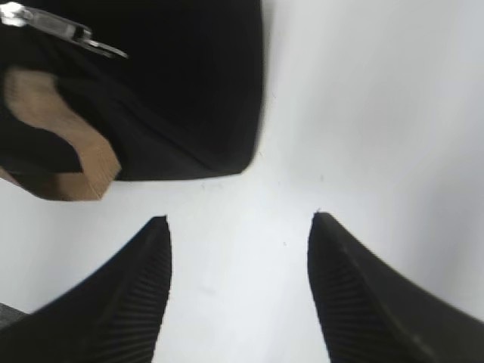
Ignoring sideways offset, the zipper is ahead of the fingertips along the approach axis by seven centimetres.
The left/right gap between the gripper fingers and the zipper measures nine centimetres left.
